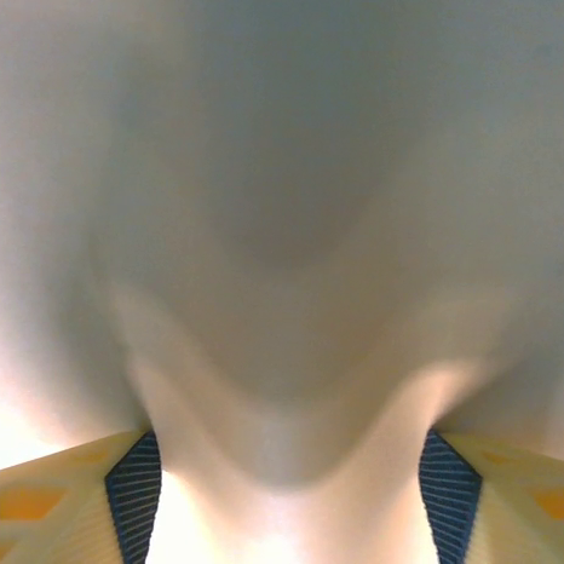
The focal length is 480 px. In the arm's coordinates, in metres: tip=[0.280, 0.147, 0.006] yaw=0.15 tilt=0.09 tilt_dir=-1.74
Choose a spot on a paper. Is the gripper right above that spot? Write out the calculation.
Paper: pixel (282, 225)
Spot straight below the gripper: (290, 451)
Gap right in the image ≈ -0.001 m
Gap up in the image ≈ 0.050 m
Image right, in the arm's axes = (cos(yaw), sin(yaw)) = (cos(0.15), sin(0.15)) = (0.989, 0.149)
Image up, in the arm's axes = (-sin(yaw), cos(yaw)) = (-0.149, 0.989)
Move = gap right × image right + gap up × image up = -0.001 × (0.989, 0.149) + 0.050 × (-0.149, 0.989) = (-0.008, 0.049) m
Goal = tip + move = (0.280, 0.147) + (-0.008, 0.049) = (0.272, 0.196) m
Distance to move = √((-0.008)² + 0.049²) = 0.050 m
Lined up (within 0.02 m)? 0.050 ≥ 0.02, so no
